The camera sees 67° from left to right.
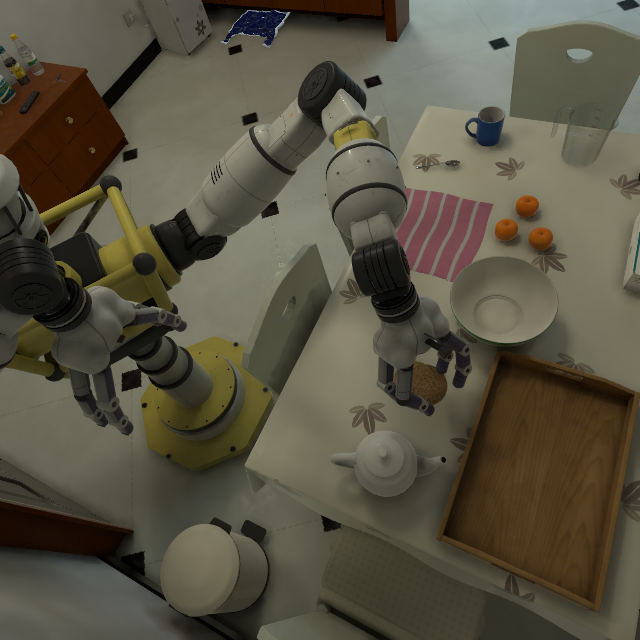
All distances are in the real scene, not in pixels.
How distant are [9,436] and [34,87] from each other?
1.896 metres

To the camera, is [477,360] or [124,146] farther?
[124,146]

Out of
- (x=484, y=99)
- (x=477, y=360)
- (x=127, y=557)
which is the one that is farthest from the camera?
(x=484, y=99)

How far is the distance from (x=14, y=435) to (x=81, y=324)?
6.069ft

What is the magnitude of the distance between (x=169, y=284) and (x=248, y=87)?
2390 millimetres

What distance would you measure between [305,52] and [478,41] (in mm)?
1123

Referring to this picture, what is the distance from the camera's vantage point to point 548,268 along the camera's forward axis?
1305 millimetres

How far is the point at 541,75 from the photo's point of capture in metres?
1.702

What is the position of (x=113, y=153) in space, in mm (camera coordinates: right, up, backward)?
(-1313, 1059, -3071)

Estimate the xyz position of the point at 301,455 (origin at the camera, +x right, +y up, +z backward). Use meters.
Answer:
(-0.045, -0.330, -1.177)

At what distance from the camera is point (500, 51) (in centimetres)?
292.5

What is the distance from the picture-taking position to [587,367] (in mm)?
1157

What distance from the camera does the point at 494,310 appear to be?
1.264 m

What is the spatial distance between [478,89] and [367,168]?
7.762ft

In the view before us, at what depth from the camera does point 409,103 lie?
9.332ft

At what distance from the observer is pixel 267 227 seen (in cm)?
256.8

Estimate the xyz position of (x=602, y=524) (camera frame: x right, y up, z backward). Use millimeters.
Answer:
(577, -418, -987)

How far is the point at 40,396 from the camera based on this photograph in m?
2.302

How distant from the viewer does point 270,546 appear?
1.793 metres

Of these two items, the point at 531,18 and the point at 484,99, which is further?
the point at 531,18

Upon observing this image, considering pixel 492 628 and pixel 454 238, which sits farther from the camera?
pixel 492 628

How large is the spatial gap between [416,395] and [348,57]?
2820mm

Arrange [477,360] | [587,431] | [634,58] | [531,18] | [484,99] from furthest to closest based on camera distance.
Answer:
[531,18]
[484,99]
[634,58]
[477,360]
[587,431]
